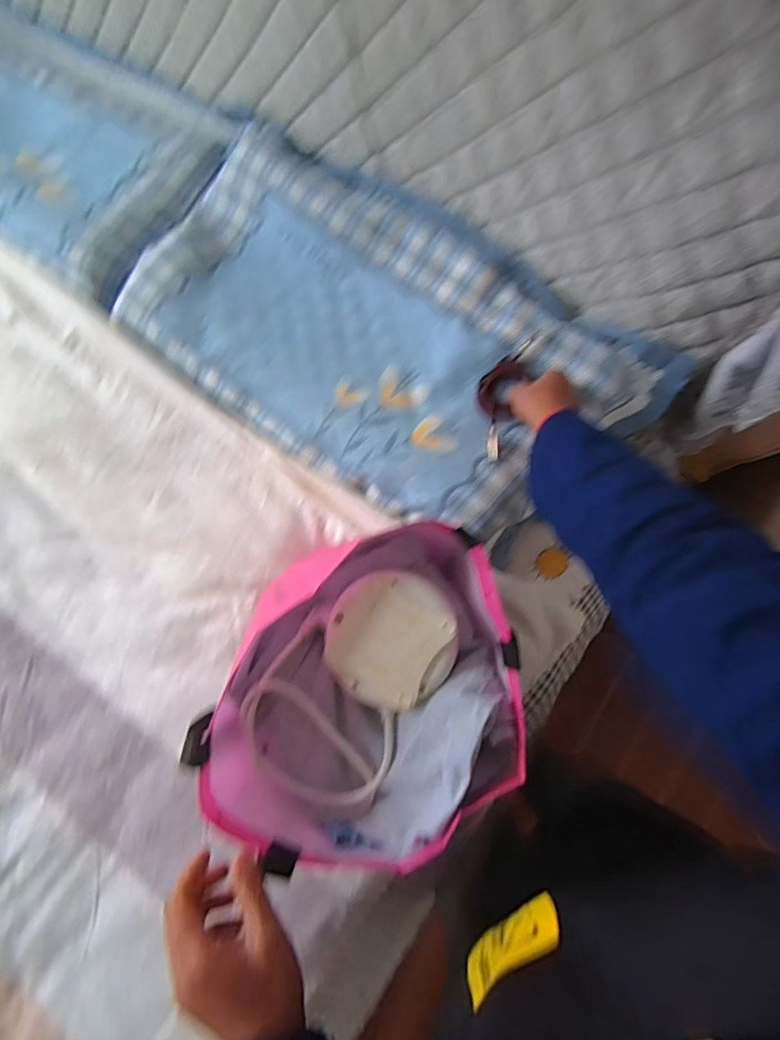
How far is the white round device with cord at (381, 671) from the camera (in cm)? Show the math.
Opposite edges: (417, 576), (287, 792)
Physical span ≈ 22.6 cm
Span in the image = √((417 - 287)² + (792 - 576)²) = 252 px
Focal length ≈ 500 px
Depth = focal length · physical span / span in the image = 500 · 22.6 / 252 = 44.8 cm
